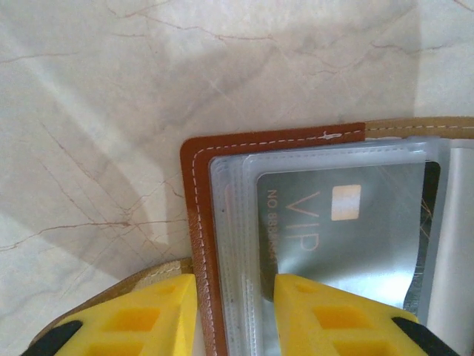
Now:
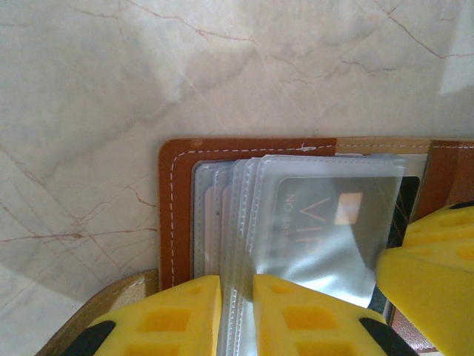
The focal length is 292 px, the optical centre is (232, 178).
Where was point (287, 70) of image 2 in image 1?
[311, 62]
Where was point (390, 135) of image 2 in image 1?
[443, 121]
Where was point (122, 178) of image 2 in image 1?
[159, 174]
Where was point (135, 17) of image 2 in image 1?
[160, 32]
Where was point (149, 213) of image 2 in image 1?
[185, 205]
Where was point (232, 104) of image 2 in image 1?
[256, 102]
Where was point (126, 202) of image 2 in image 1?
[164, 195]
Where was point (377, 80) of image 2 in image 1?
[420, 61]
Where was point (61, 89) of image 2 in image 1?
[106, 101]
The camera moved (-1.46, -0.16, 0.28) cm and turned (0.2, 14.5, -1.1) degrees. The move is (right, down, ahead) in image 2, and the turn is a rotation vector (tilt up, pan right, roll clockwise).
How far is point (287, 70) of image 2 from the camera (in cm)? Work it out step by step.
In image 1: (311, 62)
Lens distortion: small
Without the rotation = (311, 62) rotated by (-0.2, -14.5, 1.1) degrees = (237, 68)
Disparity in x = 237 − 287 = -50 px
Pixels from centre = 237 − 232 = 5 px
Depth = (focal length × move right − pixels from centre × move ahead) ÷ disparity = (292 × (-1.46) − 5 × 0.28) ÷ (-50) = (-426.32 − 1.4) ÷ (-50) = -427.72 ÷ (-50) = 8.6 cm
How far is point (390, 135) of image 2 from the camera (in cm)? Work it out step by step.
In image 1: (443, 121)
Lens distortion: small
Without the rotation = (443, 121) rotated by (-0.2, -14.5, 1.1) degrees = (347, 132)
Disparity in x = 347 − 390 = -43 px
Pixels from centre = 347 − 232 = 115 px
Depth = (focal length × move right − pixels from centre × move ahead) ÷ disparity = (292 × (-1.46) − 115 × 0.28) ÷ (-43) = (-426.32 − 32.2) ÷ (-43) = -458.52 ÷ (-43) = 10.7 cm
